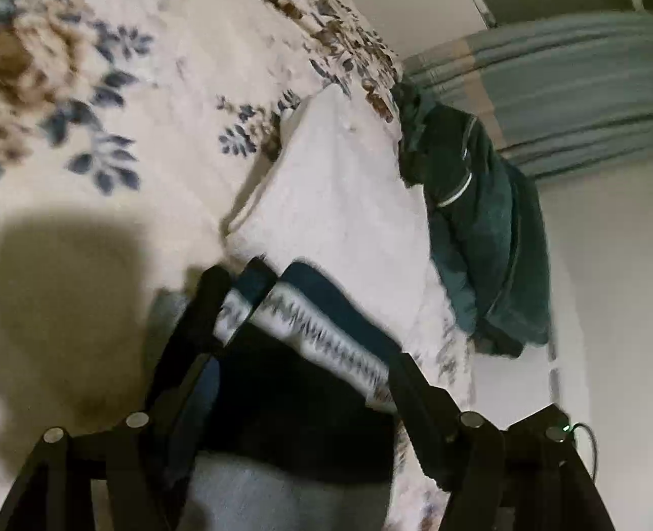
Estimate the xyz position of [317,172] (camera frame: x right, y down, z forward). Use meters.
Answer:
(-0.008, -0.087, 0.281)

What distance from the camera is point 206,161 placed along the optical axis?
23.6 centimetres

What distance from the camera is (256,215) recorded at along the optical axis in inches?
9.20

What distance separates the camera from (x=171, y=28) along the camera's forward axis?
21.2 centimetres

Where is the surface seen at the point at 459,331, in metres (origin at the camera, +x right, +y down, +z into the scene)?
(0.375, 0.180, 0.803)

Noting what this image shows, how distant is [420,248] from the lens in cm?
40.9

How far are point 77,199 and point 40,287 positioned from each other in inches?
2.30

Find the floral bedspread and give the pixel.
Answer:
(47, 84)

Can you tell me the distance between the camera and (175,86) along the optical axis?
0.214 m

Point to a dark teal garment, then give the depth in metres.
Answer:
[478, 236], 0.654 metres

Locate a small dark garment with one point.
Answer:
(300, 388)

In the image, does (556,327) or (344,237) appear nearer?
(344,237)

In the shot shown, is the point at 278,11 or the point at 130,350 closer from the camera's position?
the point at 130,350

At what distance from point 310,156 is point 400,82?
637mm

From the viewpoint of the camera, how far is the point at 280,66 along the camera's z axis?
0.357 meters

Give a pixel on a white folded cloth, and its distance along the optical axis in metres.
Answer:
(341, 195), 0.310 metres

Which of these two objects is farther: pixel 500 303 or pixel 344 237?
pixel 500 303

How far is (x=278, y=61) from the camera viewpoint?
353mm

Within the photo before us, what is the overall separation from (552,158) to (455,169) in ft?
2.635

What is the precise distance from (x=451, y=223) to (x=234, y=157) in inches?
20.10

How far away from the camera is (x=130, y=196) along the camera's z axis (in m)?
0.172
